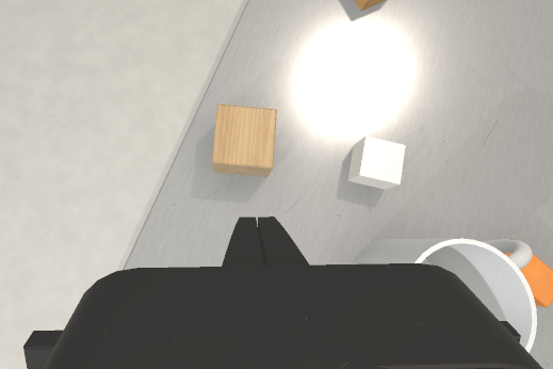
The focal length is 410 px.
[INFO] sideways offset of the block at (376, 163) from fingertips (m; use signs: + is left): -0.11
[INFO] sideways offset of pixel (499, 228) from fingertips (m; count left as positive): -0.23
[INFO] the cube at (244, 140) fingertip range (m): 0.16
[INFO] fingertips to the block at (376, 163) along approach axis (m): 0.17
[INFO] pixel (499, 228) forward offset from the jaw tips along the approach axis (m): 0.17
